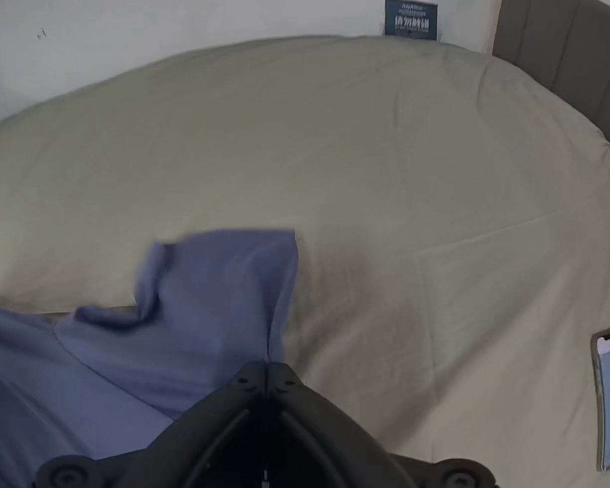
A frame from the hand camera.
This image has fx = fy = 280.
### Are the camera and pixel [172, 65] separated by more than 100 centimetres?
No

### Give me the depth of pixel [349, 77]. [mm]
About 448 millimetres

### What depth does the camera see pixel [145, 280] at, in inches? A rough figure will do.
About 8 inches

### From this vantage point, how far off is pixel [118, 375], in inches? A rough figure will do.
About 7 inches

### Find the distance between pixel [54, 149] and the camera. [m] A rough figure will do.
About 0.40 metres

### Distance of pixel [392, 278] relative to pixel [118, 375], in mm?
About 232 millimetres

